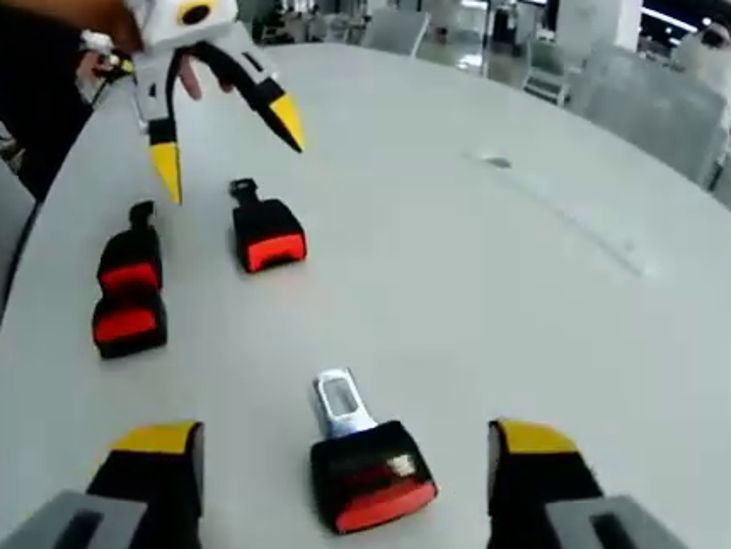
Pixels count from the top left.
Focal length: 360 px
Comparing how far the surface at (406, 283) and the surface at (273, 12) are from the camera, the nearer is the surface at (406, 283).
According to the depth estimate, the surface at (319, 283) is 265 millimetres from the camera.
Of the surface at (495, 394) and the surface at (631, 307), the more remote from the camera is the surface at (631, 307).
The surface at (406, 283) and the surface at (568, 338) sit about 134 millimetres from each other.
